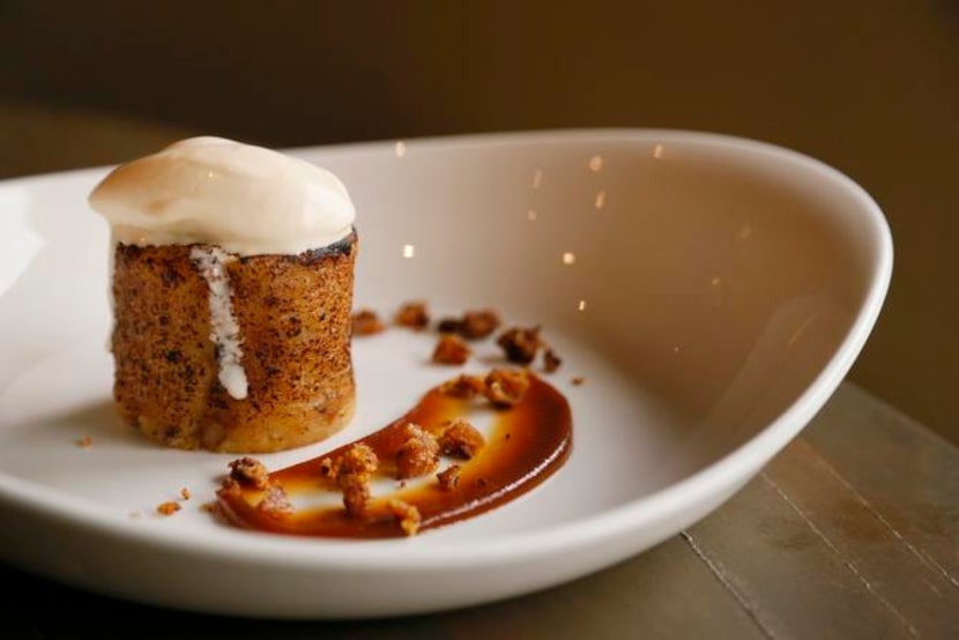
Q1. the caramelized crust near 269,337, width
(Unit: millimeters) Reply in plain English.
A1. I'd estimate 61 mm.

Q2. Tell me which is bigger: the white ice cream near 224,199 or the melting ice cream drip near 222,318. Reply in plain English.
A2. Larger one: the white ice cream.

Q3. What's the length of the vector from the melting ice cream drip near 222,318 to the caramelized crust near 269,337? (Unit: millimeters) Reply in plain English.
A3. approx 14 mm

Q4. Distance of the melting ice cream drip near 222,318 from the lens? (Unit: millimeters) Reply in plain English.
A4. Depth: 477 mm.

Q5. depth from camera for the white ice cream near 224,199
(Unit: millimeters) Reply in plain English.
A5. 463 mm.

